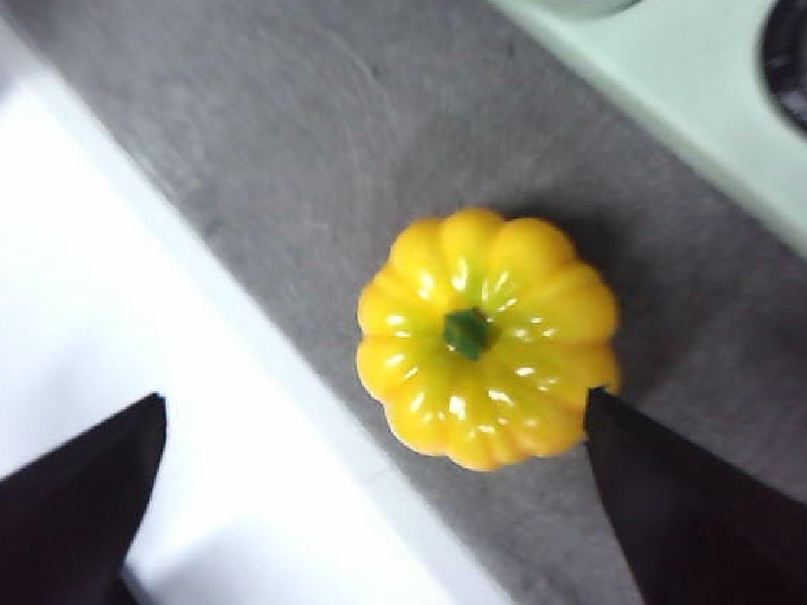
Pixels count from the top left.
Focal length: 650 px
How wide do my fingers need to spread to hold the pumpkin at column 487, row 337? Something like 7.2 cm.
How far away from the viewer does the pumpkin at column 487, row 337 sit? Looks like 18.5 cm.
